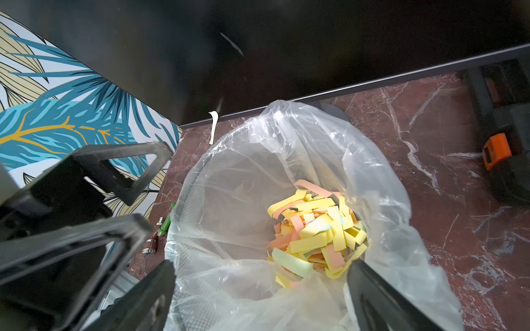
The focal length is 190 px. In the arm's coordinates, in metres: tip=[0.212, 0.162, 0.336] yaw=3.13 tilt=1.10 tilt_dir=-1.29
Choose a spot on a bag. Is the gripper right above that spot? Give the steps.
Bag: at (291, 144)
Spot straight below the gripper: (336, 281)
Gap right in the image: about -0.005 m
Gap up in the image: about 0.131 m
Image right, in the arm's axes = (cos(yaw), sin(yaw)) = (cos(3.13), sin(3.13)) = (-1.000, 0.012)
Image up, in the arm's axes = (-sin(yaw), cos(yaw)) = (-0.012, -1.000)
Move = gap right * image right + gap up * image up = -0.005 * (-1.000, 0.012) + 0.131 * (-0.012, -1.000) = (0.003, -0.131) m
Goal = tip + move = (0.212, 0.162) + (0.003, -0.131) = (0.215, 0.031) m
Distance to move = sqrt(0.003^2 + (-0.131)^2) = 0.131 m
Lined up (within 0.02 m)? 0.131 >= 0.02, so no
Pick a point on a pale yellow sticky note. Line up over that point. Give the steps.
Pale yellow sticky note: at (324, 202)
Spot straight below the gripper: (336, 281)
Gap right in the image: about -0.005 m
Gap up in the image: about 0.119 m
Image right, in the arm's axes = (cos(yaw), sin(yaw)) = (cos(3.13), sin(3.13)) = (-1.000, 0.012)
Image up, in the arm's axes = (-sin(yaw), cos(yaw)) = (-0.012, -1.000)
Move = gap right * image right + gap up * image up = -0.005 * (-1.000, 0.012) + 0.119 * (-0.012, -1.000) = (0.004, -0.119) m
Goal = tip + move = (0.212, 0.162) + (0.004, -0.119) = (0.216, 0.043) m
Distance to move = sqrt(0.004^2 + (-0.119)^2) = 0.119 m
Already lined up (within 0.02 m)? 0.119 >= 0.02, so no
